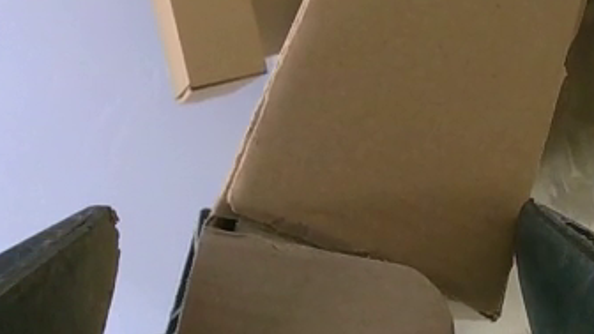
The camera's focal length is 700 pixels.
To center on the box seen at (366, 212), the arm must translate right.
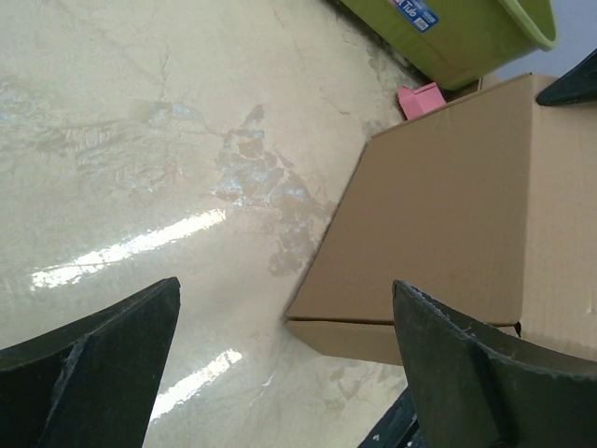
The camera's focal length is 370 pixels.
To center on the small pink box seen at (420, 102), the arm must translate right.
